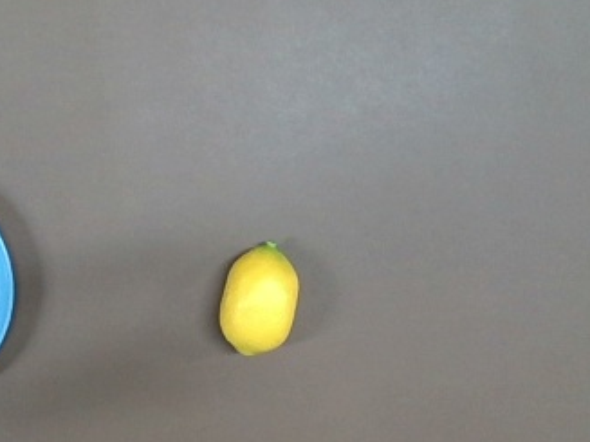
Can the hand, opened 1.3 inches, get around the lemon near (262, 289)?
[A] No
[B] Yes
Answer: A
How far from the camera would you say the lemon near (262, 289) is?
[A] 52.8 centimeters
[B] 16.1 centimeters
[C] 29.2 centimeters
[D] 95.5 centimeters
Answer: A
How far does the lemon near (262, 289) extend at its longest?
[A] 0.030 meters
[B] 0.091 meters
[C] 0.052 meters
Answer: B
